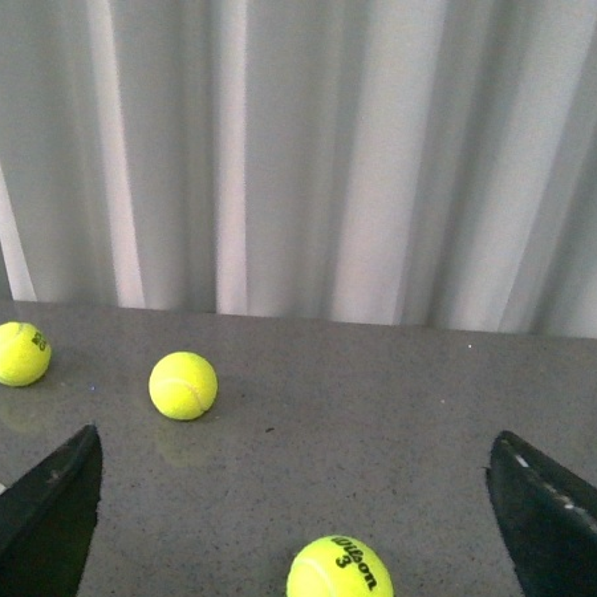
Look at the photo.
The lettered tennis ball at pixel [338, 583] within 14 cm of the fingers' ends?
No
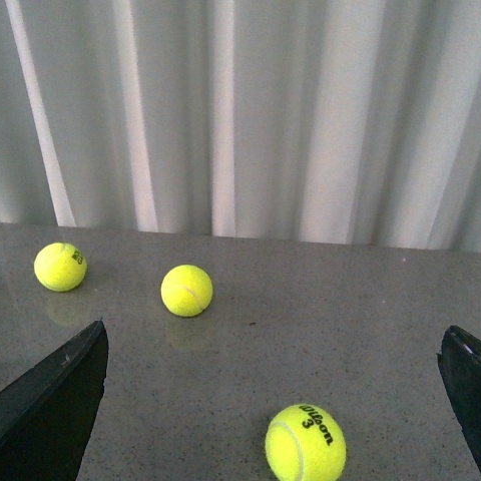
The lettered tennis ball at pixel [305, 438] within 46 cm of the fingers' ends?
Yes
